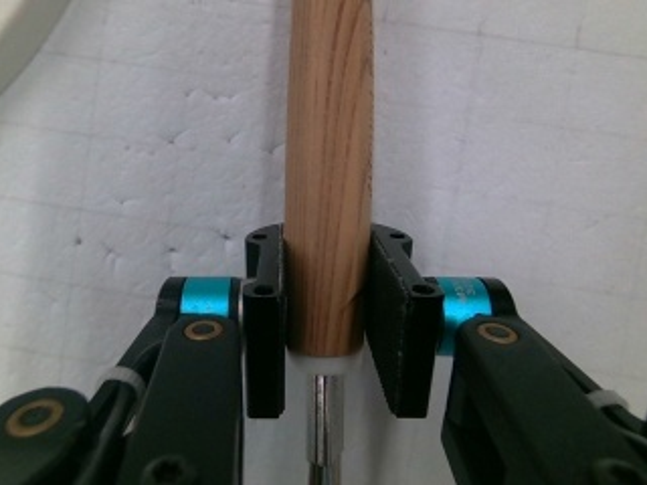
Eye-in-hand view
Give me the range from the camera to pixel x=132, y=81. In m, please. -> approximately 0.107 m
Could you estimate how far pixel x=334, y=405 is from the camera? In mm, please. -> approximately 81 mm
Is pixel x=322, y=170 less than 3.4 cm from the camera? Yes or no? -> no
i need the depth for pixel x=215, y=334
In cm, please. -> approximately 6.3 cm
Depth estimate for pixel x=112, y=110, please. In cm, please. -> approximately 10.7 cm
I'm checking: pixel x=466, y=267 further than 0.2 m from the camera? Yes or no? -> no
